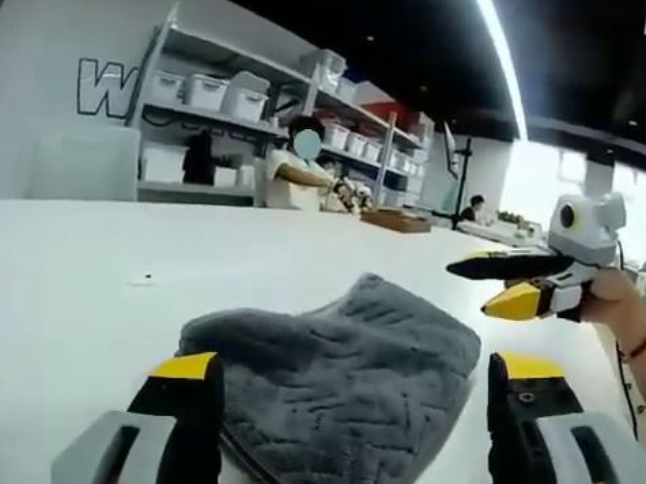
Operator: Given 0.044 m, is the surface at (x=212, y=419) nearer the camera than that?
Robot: no
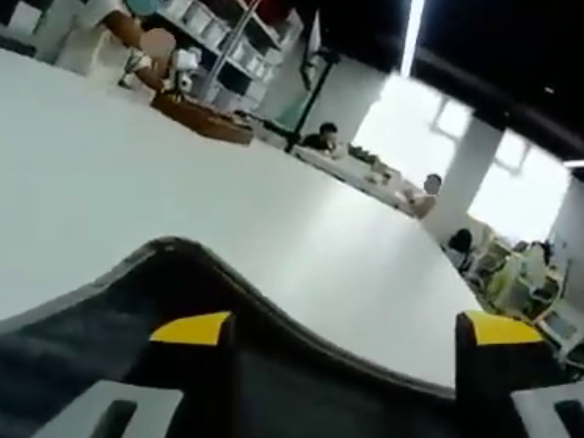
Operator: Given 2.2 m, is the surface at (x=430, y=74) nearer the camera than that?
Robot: no
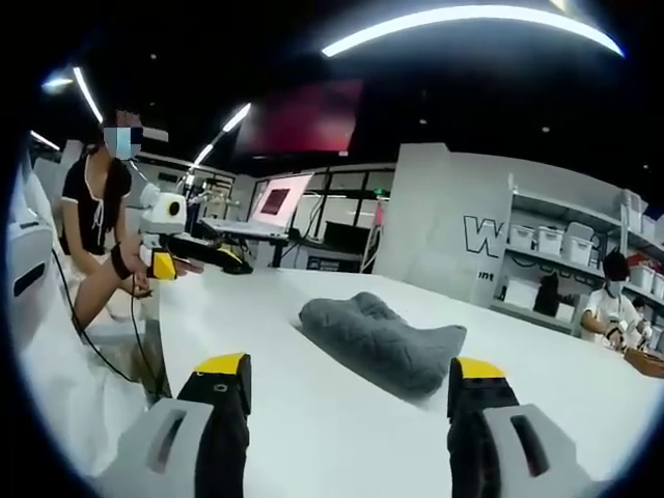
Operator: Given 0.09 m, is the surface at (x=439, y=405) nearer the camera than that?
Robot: no
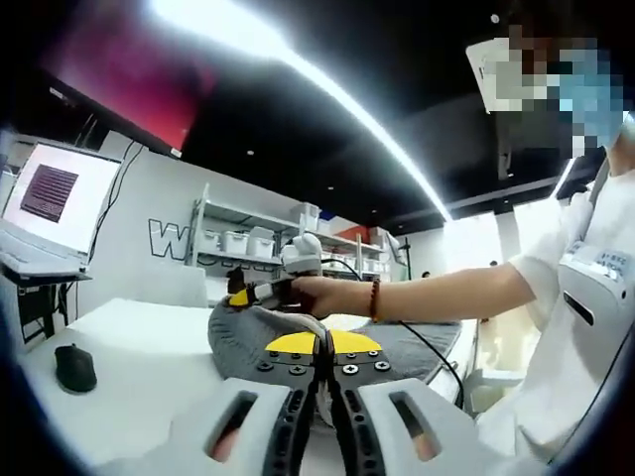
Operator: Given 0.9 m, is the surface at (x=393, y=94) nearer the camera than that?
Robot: no
